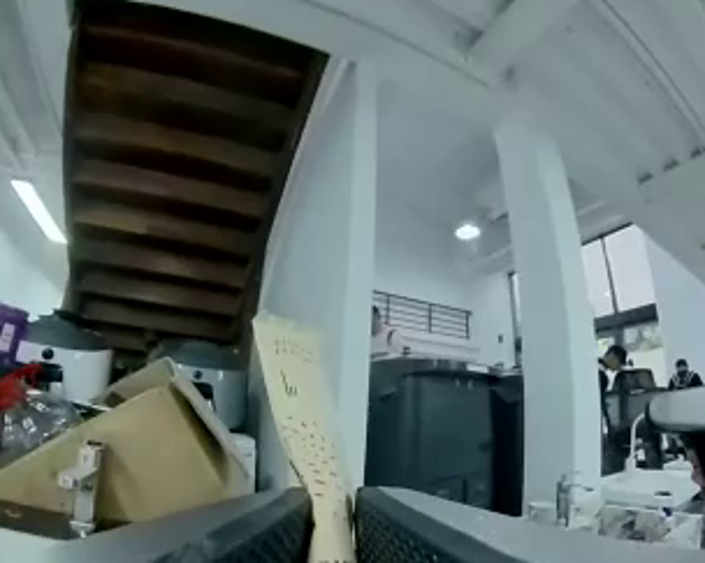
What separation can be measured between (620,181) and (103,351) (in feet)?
11.855

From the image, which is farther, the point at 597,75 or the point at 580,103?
the point at 580,103

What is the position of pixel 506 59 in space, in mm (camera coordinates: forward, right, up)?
(1572, 784, 1143)

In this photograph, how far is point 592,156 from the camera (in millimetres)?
2213

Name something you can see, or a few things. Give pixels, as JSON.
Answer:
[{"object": "packet", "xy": [302, 452]}]

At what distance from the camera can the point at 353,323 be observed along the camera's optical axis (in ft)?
3.728

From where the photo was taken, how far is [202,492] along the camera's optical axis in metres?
0.607

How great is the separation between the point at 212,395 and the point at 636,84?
118.44 inches

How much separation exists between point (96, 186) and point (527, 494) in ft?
9.153

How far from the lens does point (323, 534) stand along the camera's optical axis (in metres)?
0.093

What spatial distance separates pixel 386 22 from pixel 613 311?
6.728m

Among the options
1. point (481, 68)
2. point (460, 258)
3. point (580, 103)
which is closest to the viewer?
point (481, 68)

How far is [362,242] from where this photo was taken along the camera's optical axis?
49.47 inches

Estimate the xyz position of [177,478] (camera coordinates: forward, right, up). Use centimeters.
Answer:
(59.2, -35.2, -39.3)

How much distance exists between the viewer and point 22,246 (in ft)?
9.665

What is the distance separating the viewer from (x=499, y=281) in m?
6.424

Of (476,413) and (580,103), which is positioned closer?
(476,413)

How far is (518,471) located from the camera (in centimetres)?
141.9
